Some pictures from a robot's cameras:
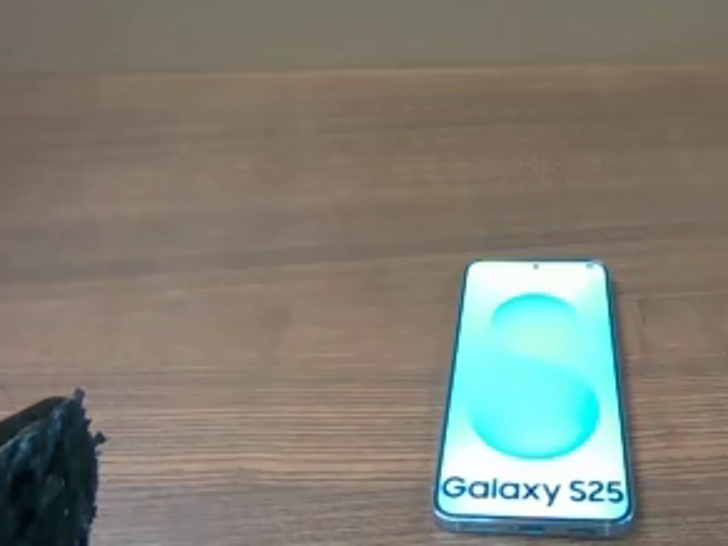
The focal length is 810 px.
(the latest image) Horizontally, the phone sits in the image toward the right.
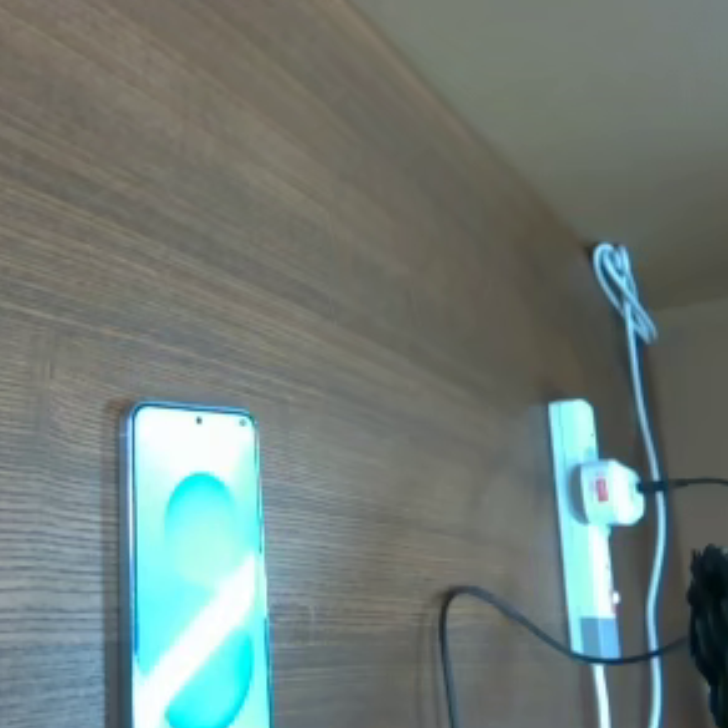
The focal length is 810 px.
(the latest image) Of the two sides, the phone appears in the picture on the left.
